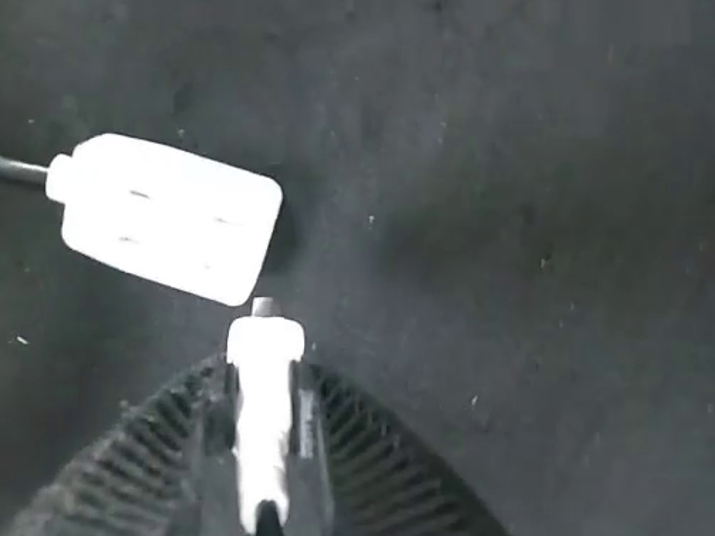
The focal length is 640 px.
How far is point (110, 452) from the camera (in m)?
0.101
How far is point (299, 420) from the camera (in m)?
0.118
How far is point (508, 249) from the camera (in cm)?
16.9
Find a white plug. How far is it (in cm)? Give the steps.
Location: (182, 221)
Edge pixels: (47, 178), (267, 247)
Span in pixels = √((267 − 47)² + (247 − 178)²) = 231 px
Physical span ≈ 5.8 cm
Depth = focal length × physical span ÷ span in pixels = 640 × 5.8 ÷ 231 = 16.1 cm
